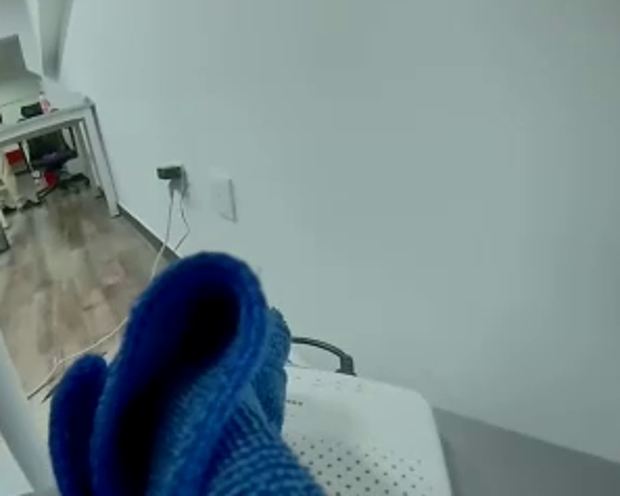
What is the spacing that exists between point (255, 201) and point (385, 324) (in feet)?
1.076

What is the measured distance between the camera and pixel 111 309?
91.1 cm

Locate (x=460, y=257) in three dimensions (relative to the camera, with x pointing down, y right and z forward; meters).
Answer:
(0.005, 0.156, 0.348)

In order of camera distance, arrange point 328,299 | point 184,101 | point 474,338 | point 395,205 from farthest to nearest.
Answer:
point 184,101
point 328,299
point 395,205
point 474,338

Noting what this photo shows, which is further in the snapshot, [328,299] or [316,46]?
[328,299]

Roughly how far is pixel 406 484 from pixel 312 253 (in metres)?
0.415

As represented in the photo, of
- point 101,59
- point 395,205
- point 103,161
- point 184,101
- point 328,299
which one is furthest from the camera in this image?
point 103,161

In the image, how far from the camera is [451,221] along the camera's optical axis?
348 mm

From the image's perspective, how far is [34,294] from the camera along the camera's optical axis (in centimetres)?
97.3

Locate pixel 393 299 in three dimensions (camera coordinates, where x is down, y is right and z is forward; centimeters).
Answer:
(6.2, 10.8, 42.6)

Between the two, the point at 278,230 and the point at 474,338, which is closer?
the point at 474,338

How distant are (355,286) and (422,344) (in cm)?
12.2

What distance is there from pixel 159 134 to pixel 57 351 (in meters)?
0.753

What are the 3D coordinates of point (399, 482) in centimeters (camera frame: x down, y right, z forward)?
(10.3, 5.0, 12.9)

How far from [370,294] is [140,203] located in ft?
4.054

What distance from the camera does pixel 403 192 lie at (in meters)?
0.385

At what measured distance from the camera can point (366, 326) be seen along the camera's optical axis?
472 mm

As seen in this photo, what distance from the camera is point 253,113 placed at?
54.7cm

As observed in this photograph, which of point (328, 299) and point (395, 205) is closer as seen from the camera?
point (395, 205)

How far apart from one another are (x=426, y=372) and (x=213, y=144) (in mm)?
585

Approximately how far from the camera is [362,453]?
0.140 meters

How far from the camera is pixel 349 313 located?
493 mm

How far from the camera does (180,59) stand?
2.220 feet
